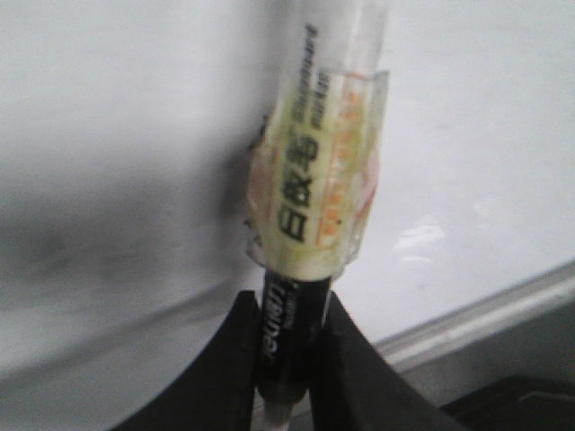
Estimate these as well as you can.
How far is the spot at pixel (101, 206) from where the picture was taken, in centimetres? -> Approx. 11.0 centimeters.
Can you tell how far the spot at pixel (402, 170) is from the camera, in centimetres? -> Approx. 13.3 centimeters.
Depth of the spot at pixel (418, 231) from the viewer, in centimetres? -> Approx. 14.8 centimeters.
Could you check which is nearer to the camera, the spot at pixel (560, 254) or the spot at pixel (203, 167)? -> The spot at pixel (203, 167).
